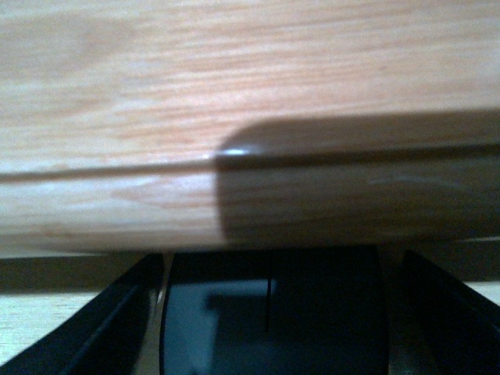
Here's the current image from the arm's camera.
from the fingertips, is the mouse located at (x=283, y=312) under 0.01 meters away
Yes or no?
=> no
